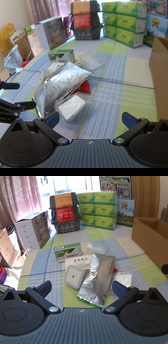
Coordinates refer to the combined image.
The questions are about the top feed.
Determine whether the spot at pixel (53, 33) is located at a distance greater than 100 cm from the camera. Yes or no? No.
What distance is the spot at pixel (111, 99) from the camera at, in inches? 9.7 in.
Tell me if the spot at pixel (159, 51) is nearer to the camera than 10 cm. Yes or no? No.
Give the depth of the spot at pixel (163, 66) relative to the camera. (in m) 0.182 m.
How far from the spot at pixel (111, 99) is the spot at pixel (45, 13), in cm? 186.6 cm.
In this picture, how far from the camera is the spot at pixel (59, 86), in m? 0.239 m.
